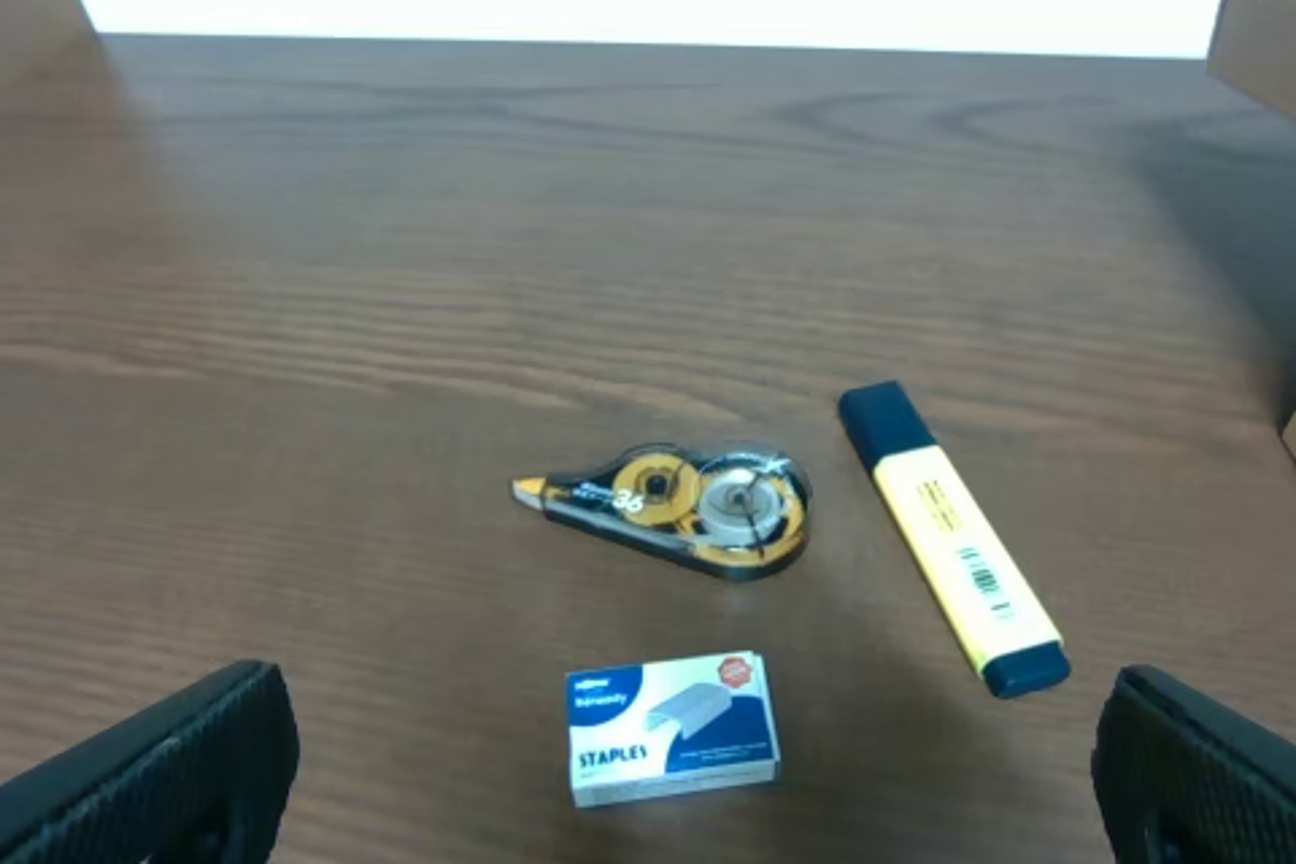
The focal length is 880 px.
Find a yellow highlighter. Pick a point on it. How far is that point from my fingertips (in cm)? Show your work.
Where the fingertips would meet: pixel (680, 714), depth ≈ 9.5 cm
Yellow highlighter: pixel (989, 603), depth ≈ 24.7 cm
Ahead = object depth - fingertip depth = 24.7 - 9.5 = 15.2 cm
Right of the fingertips ≈ 8.6 cm
Down from the fingertips ≈ 2.3 cm
Total distance = √(ahead² + right² + down²) = √(15.2² + 8.6² + 2.3²) = 17.6 cm
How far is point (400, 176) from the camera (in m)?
0.463
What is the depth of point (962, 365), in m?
0.342
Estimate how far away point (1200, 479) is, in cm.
29.6
